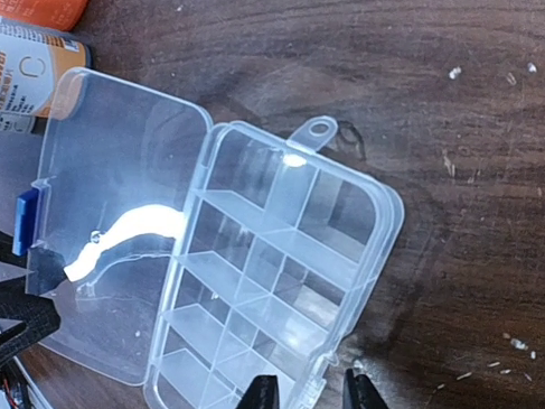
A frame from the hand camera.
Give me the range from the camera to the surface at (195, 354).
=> 14.5 centimeters
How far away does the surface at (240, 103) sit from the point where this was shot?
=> 13.6 centimeters
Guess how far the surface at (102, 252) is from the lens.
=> 16.7 centimeters
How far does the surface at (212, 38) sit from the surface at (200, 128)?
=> 3.9 centimeters
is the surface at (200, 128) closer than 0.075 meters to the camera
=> no
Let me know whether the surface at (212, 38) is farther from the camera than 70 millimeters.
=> yes
